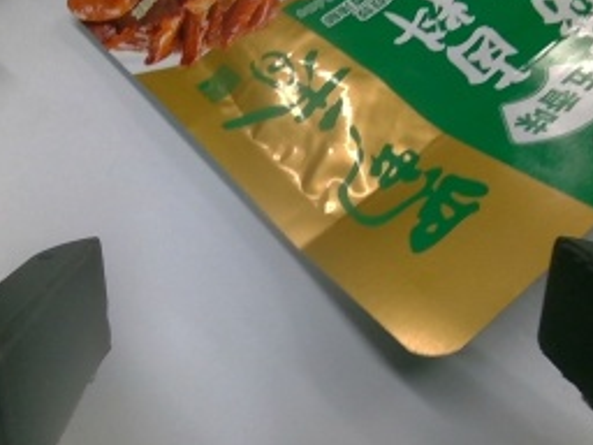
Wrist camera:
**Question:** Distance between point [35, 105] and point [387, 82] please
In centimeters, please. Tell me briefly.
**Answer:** The straight-line distance between point [35, 105] and point [387, 82] is 14.1 cm.

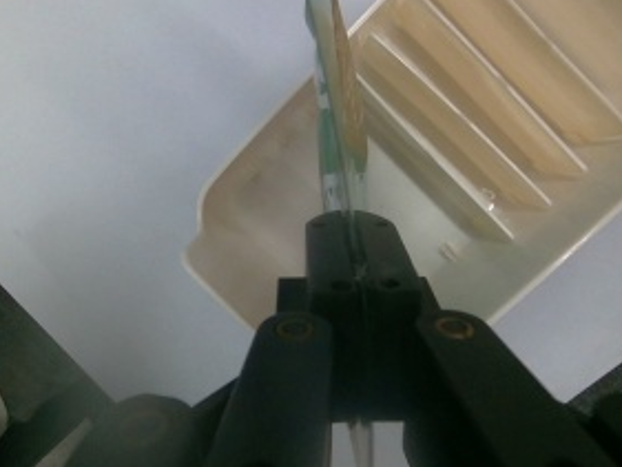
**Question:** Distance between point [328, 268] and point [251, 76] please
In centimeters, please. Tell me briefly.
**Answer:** The straight-line distance between point [328, 268] and point [251, 76] is 22.7 cm.

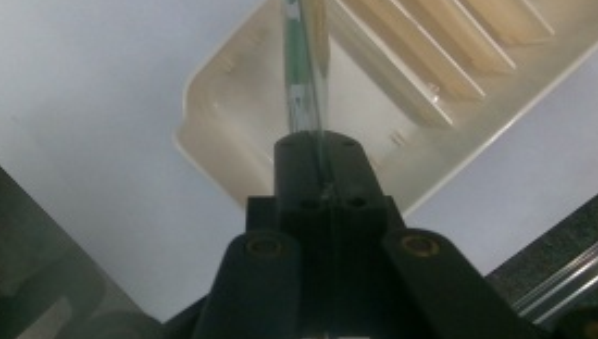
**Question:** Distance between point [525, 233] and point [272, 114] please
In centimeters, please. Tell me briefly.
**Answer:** The straight-line distance between point [525, 233] and point [272, 114] is 21.4 cm.

